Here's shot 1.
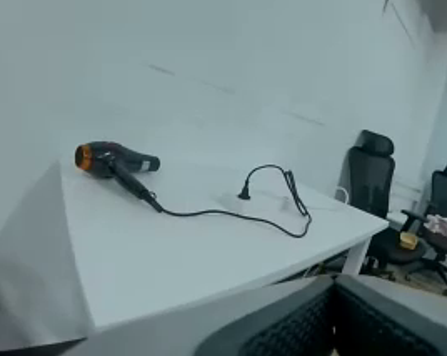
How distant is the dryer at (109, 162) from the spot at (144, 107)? 0.251 m
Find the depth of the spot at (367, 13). 1.212 m
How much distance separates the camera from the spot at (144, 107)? 0.827 m
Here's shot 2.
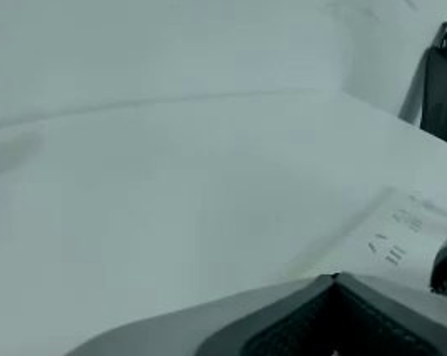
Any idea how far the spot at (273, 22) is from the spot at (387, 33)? 0.452 m
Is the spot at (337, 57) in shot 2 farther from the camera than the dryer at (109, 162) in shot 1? No
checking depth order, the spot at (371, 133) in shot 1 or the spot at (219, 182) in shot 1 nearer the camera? The spot at (219, 182) in shot 1
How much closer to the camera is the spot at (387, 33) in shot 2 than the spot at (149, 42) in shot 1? 0.218 m
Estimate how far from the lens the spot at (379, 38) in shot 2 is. 0.532 m
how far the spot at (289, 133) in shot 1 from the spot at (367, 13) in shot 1 0.989 m
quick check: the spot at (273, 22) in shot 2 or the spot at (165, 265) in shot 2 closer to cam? The spot at (165, 265) in shot 2
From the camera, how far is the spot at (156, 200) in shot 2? 0.190 m
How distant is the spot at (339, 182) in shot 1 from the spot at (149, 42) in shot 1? 1.423 m
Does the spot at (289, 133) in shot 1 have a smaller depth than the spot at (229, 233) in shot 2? No
